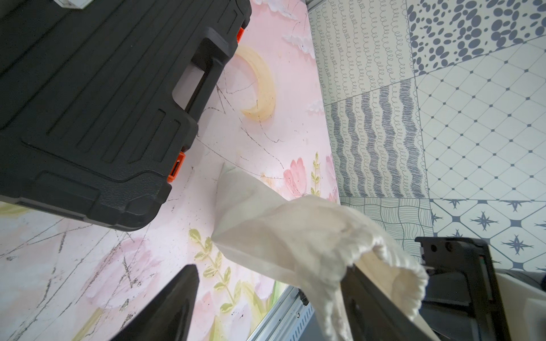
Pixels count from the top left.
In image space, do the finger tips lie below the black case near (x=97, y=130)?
Yes.
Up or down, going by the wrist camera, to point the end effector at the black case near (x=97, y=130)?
Up.
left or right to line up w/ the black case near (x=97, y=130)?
Left.
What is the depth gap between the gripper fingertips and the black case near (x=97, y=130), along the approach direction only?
About 0.093 m.
